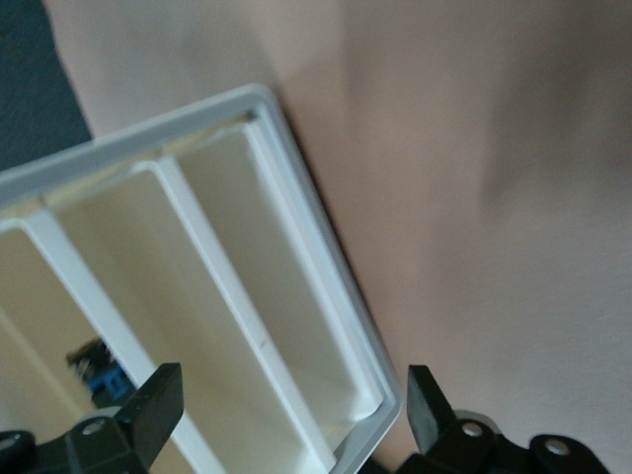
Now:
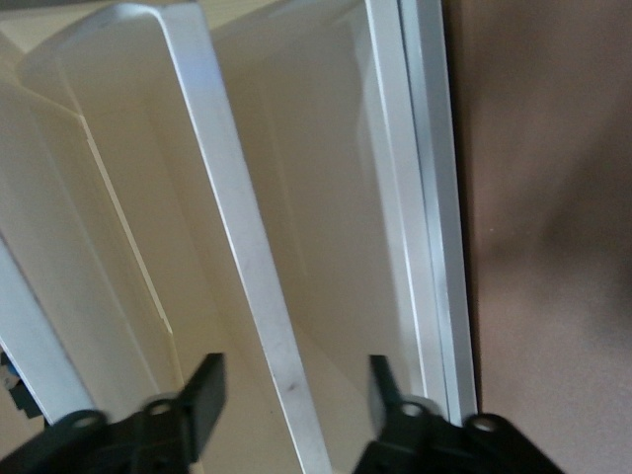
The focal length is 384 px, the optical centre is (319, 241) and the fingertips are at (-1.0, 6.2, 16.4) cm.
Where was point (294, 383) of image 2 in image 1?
[264, 341]
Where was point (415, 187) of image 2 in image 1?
[304, 218]
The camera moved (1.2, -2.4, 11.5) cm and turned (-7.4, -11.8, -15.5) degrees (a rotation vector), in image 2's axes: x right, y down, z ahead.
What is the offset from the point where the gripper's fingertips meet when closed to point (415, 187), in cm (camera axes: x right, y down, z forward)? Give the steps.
In image 1: (304, 218)
Lens distortion: small, but the point shifts too little to triangulate reliably
Depth ≈ 15.5 cm
Right of the camera = (x − centre x) × depth / focal length = (415 − 319) × 15.5 / 384 = 3.9 cm
Down from the camera = (y − centre y) × depth / focal length = (187 − 241) × 15.5 / 384 = -2.2 cm
From the fingertips = (right, down, depth) − fingertips = (3.9, -2.2, 15.5) − (-1.0, 6.2, 16.4) = (4.9, -8.4, -0.9) cm
Would closing now pinch that exact spot? no
